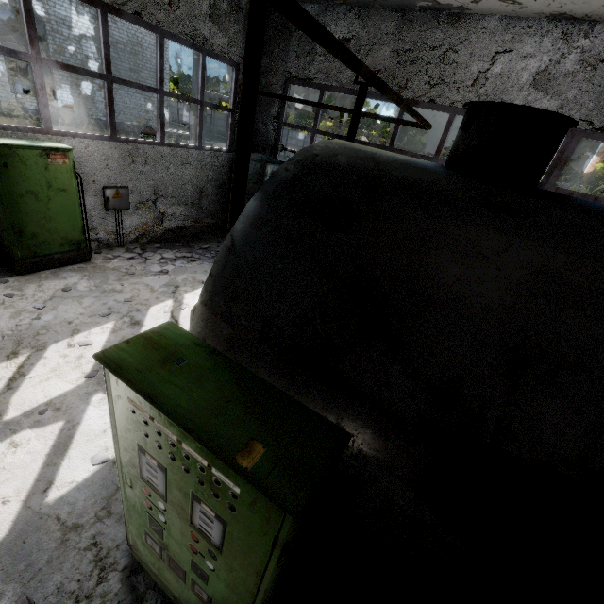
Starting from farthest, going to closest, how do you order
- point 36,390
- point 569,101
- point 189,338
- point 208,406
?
1. point 569,101
2. point 36,390
3. point 189,338
4. point 208,406

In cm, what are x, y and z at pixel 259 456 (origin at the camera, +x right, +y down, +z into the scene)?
(-19, 68, 134)

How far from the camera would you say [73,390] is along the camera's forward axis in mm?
4203

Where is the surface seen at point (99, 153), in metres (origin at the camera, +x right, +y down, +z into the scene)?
(-4.66, -3.42, 6.96)

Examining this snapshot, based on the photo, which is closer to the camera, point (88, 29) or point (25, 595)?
point (25, 595)

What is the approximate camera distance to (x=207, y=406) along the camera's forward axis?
1.51 meters

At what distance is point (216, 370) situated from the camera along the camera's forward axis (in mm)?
1729

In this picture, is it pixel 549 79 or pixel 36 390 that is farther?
pixel 549 79

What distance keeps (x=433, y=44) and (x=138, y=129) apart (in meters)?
26.5

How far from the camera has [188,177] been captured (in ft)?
30.4

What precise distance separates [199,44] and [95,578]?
10.6 m

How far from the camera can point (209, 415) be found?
1.46 metres

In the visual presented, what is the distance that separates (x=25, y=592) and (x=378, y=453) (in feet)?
10.6

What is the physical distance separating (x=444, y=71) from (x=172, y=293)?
8.64 metres

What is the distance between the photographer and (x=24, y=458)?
3354 millimetres

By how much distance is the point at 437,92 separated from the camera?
780 cm

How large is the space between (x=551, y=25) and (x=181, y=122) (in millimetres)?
55097

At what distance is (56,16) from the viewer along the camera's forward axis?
22.0m

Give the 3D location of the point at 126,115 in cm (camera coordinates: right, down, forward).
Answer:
(-1662, -1770, 2867)

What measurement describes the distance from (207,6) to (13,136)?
18.6 feet

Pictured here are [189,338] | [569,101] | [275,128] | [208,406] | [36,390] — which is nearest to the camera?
[208,406]

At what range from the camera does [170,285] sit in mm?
7113

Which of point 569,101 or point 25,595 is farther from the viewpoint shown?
point 569,101
